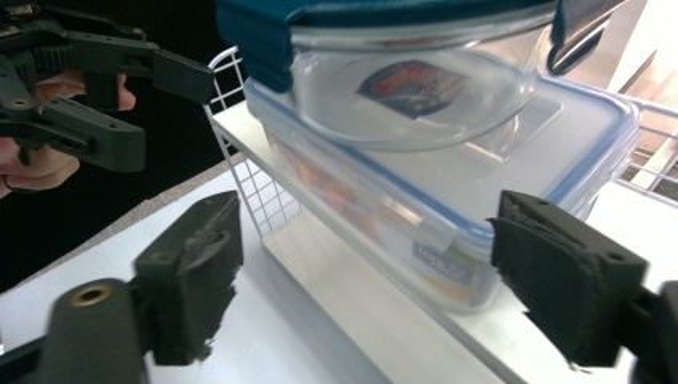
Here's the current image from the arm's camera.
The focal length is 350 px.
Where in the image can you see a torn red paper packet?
I don't see any torn red paper packet in this image.
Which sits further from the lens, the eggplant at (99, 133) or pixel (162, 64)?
I can't tell, because I don't see any eggplant.
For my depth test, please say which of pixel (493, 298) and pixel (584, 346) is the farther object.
pixel (493, 298)
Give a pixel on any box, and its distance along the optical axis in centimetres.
(448, 199), 14.3 cm
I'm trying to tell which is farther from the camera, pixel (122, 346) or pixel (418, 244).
Pixel (418, 244) is farther.
